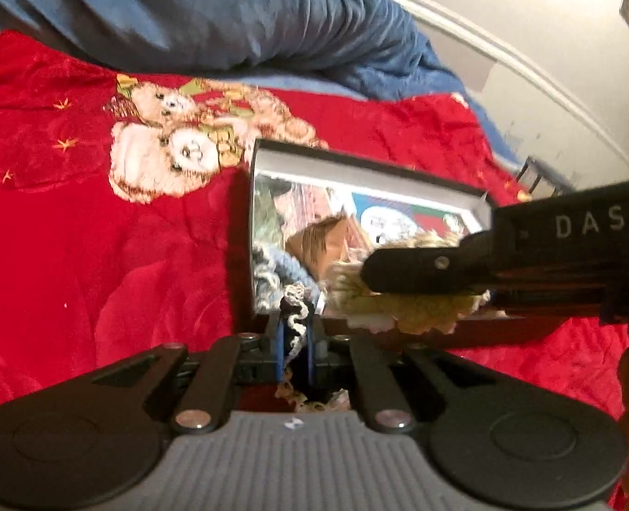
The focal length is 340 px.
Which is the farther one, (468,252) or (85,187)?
(85,187)

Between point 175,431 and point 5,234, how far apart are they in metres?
0.24

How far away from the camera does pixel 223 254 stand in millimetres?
256

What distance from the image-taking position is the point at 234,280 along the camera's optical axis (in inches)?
9.37

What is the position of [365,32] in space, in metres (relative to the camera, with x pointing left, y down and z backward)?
(-0.123, -0.500, -0.648)

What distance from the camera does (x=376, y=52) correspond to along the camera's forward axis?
0.73 metres

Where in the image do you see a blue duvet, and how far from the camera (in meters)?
(169,6), 0.404 meters

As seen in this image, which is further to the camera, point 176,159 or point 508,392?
point 176,159

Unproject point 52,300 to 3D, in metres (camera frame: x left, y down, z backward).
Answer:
(0.164, 0.031, -0.167)

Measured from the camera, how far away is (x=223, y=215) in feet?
0.97

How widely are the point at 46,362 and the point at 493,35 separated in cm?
160.1

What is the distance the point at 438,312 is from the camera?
0.434 ft

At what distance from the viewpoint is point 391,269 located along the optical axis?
13.1 cm

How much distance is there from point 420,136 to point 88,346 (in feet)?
2.11

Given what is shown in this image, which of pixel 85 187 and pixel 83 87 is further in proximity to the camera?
pixel 83 87

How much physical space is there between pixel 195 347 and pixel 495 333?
9.15 inches

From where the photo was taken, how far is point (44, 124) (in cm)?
27.9

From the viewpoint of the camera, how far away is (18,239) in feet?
0.60

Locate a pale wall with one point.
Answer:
(550, 6)

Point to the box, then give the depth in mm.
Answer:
[362, 162], 373 mm
